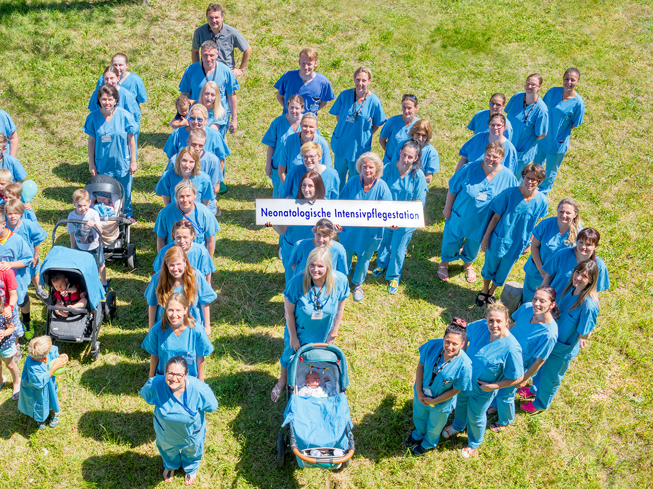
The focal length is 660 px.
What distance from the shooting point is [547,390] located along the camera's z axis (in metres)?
7.84

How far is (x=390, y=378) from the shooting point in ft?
27.1

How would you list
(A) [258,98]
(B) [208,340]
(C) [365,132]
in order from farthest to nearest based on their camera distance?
(A) [258,98], (C) [365,132], (B) [208,340]

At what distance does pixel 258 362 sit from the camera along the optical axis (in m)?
8.21

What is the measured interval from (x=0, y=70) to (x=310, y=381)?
33.7 feet

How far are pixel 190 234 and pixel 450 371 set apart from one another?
3.00 m

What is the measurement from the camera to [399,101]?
569 inches

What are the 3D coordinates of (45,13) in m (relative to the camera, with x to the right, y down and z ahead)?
(-6.39, -5.28, 14.39)

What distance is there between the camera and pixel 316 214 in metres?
8.16

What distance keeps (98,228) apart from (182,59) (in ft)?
24.4

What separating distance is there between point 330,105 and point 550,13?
6.97 meters

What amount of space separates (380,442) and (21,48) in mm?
11416

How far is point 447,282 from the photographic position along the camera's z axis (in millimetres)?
9973

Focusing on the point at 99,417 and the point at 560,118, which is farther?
the point at 560,118

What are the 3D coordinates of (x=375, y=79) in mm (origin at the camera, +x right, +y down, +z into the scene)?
(1037, -3636, 14815)

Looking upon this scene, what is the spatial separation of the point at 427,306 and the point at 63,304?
4904mm

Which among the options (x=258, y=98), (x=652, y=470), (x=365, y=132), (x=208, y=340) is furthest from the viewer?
(x=258, y=98)

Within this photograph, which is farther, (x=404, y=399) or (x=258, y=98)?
(x=258, y=98)

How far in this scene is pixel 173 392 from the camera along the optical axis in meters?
5.88

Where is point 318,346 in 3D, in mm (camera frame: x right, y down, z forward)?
(-99, 1065, 6940)

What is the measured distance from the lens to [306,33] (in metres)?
15.7

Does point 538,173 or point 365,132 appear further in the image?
point 365,132

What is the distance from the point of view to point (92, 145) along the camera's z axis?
9.21 m
